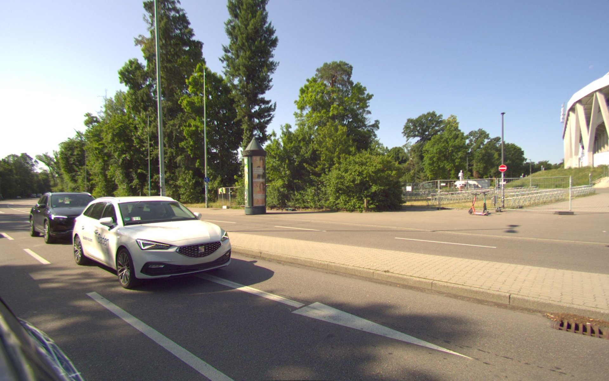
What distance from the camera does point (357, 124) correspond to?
49.5 metres

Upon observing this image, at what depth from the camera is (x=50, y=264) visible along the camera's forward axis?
22.5ft

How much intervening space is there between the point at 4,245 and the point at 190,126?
96.1ft

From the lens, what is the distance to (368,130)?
5014 centimetres

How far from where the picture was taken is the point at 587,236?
10.7 metres

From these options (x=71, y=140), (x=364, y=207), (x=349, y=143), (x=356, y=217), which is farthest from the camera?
(x=71, y=140)

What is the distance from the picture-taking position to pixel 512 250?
8.34 meters

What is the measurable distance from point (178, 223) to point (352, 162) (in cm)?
1819

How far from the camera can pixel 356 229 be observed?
45.3 feet

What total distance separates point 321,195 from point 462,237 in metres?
13.2

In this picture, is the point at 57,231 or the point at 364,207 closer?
the point at 57,231

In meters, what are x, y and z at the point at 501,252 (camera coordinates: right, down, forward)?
(5.03, 1.53, 7.87)

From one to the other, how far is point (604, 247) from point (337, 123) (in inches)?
733

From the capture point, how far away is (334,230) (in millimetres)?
13414

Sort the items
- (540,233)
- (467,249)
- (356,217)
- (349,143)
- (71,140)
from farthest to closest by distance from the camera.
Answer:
(71,140) → (349,143) → (356,217) → (540,233) → (467,249)

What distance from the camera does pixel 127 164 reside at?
161 ft

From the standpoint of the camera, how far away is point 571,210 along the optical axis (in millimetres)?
18371

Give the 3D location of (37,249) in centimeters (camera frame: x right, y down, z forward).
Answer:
(-747, 165, 901)

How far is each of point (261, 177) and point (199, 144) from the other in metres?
17.1

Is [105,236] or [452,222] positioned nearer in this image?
[105,236]

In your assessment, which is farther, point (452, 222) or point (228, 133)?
point (228, 133)

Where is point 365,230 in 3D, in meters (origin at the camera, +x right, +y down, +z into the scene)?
(2.71, 1.66, 13.02)

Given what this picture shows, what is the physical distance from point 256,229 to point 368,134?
120ft
